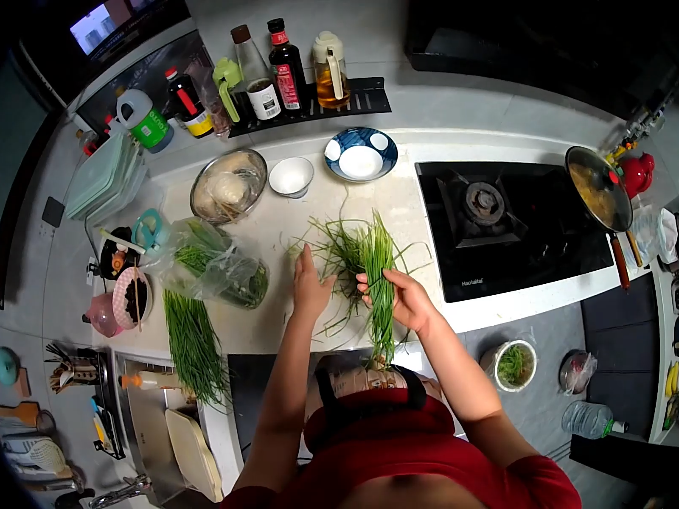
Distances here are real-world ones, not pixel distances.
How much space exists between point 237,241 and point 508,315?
0.70m

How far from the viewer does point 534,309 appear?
0.56 metres

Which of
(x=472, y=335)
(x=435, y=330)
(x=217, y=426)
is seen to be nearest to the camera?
(x=435, y=330)

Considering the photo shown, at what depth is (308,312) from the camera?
0.44 m

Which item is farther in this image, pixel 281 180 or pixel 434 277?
pixel 281 180

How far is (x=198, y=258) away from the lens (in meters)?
0.64

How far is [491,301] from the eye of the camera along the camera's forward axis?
23.65 inches

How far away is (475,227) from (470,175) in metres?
0.20

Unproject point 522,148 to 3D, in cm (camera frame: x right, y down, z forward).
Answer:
(62.0, -36.6, 67.8)

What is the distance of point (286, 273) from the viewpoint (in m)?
0.68

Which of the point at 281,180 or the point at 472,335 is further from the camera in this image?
the point at 472,335

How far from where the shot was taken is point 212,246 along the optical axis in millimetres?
621

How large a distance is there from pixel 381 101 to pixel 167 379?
1.02 metres

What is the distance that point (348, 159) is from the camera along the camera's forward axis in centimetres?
80.5

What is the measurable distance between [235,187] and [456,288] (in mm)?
695

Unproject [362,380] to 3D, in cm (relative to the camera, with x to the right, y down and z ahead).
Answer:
(4.4, 25.3, 48.2)

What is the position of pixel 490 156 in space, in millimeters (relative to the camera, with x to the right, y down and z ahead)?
(500, -332, 724)

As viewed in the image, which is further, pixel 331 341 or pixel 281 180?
pixel 281 180

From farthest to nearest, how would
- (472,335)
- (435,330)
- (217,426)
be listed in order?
(472,335)
(217,426)
(435,330)

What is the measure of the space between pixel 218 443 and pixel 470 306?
0.79 metres

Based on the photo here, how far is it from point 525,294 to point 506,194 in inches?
12.58

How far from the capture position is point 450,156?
0.75 m

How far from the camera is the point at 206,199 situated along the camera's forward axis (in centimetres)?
76.0
